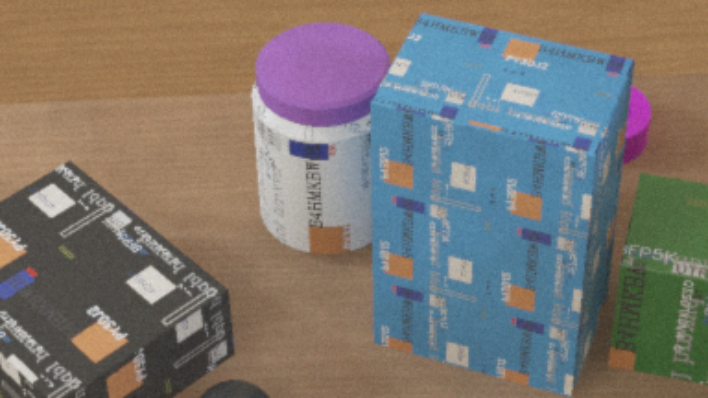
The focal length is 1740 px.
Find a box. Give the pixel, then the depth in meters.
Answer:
[496, 199], 0.757 meters

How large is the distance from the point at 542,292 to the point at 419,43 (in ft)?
0.410

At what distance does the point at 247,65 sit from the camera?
243.9 cm

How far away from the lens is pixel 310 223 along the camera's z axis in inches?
34.52

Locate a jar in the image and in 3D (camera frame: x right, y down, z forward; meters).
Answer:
(318, 135), at (-0.017, -0.031, 0.837)

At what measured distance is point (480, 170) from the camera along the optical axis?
749 mm

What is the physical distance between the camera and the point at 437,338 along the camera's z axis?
2.736ft

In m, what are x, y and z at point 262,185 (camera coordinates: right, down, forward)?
(-0.046, -0.007, 0.886)

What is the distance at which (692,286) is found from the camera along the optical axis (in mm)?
789

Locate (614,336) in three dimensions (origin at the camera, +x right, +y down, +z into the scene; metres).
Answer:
(0.123, 0.065, 0.825)

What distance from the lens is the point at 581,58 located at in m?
0.763

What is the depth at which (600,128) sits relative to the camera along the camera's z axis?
73.0 cm

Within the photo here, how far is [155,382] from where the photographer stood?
2.676ft

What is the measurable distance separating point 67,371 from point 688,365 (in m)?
0.289
